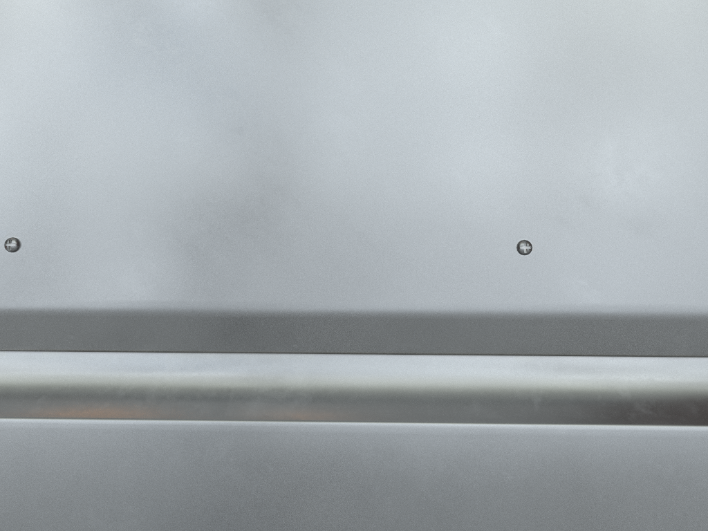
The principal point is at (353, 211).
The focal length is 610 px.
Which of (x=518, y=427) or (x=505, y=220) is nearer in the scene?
(x=518, y=427)

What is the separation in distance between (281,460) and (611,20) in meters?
0.30

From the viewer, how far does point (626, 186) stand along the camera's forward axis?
1.11ft

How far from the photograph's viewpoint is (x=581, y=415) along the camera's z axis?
0.32 m

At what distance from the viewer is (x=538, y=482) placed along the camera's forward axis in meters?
0.31

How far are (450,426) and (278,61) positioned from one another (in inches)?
8.7

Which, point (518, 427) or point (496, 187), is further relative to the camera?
point (496, 187)

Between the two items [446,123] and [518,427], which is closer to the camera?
[518,427]

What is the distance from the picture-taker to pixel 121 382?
338 millimetres

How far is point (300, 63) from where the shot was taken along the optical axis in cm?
35

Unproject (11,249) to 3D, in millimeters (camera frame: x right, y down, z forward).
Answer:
(-190, 22, 339)

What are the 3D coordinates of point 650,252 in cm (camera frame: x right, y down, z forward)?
(16, 2, 33)

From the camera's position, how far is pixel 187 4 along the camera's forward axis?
1.16 feet

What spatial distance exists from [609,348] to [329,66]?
221mm

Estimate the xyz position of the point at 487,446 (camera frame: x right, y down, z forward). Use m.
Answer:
(0.07, 0.12, 0.32)

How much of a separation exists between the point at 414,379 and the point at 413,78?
6.6 inches

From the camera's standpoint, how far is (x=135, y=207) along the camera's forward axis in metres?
0.34

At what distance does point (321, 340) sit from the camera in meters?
0.34

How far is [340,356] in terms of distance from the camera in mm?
341

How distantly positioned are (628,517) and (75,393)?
0.30 meters

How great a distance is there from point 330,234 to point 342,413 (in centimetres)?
10
